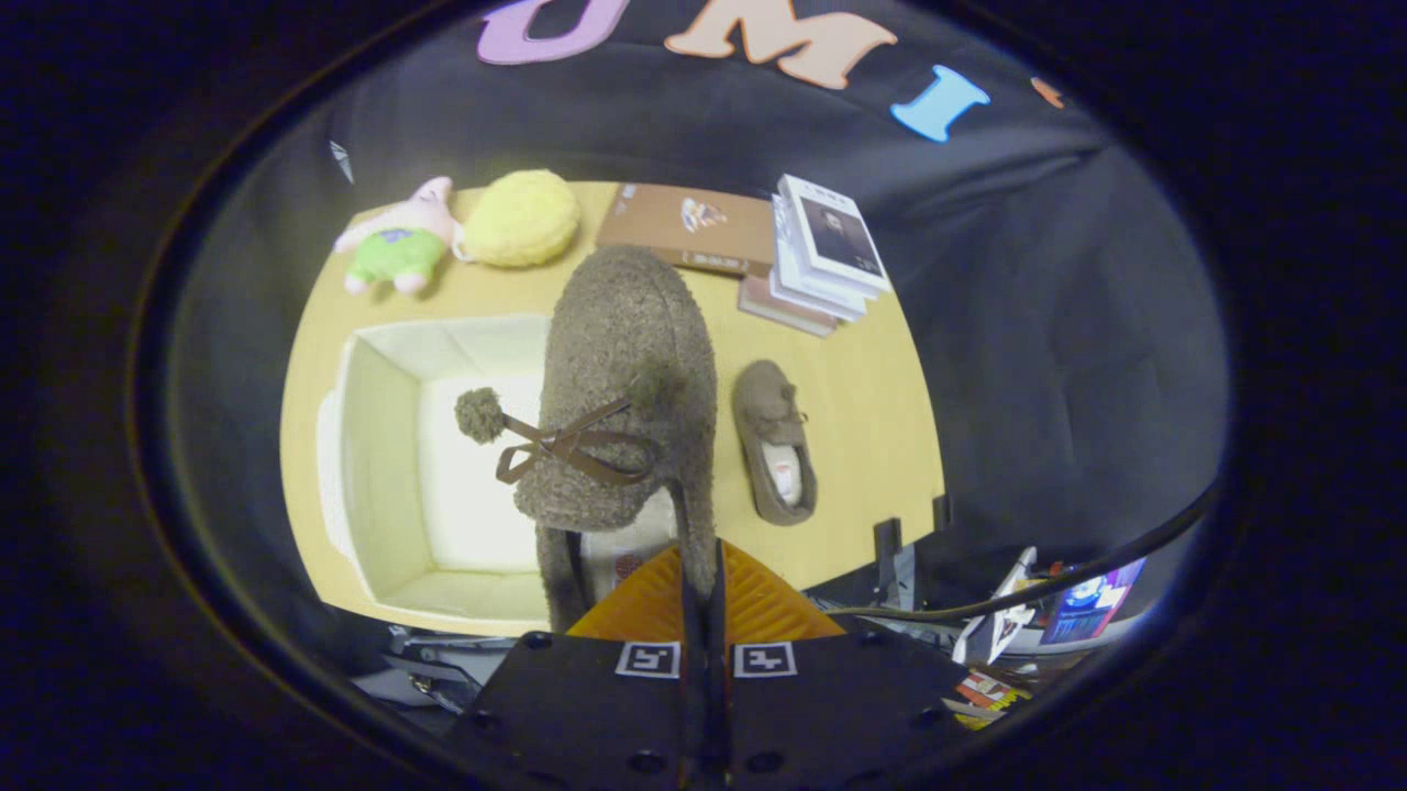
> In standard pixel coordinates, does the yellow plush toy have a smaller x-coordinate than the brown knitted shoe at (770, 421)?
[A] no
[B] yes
[B]
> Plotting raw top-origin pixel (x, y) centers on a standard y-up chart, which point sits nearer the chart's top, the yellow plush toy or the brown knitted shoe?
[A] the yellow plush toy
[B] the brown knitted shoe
[B]
